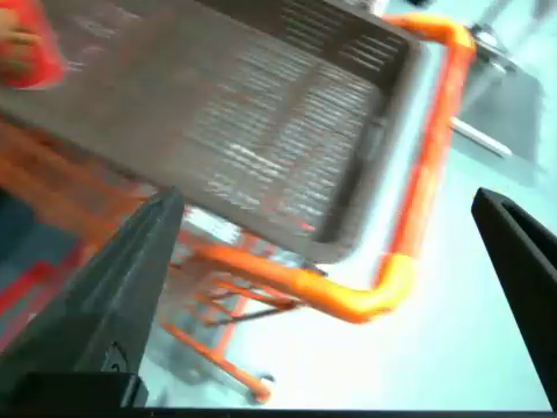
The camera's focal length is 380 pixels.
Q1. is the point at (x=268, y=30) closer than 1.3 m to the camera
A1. yes

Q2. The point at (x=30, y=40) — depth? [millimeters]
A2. approximately 389 mm

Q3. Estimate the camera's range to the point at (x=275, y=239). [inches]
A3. approximately 13.3 in

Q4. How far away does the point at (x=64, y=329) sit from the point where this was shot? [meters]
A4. approximately 0.073 m

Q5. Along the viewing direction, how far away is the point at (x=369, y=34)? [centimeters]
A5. approximately 48.9 cm

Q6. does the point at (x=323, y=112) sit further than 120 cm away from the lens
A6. no

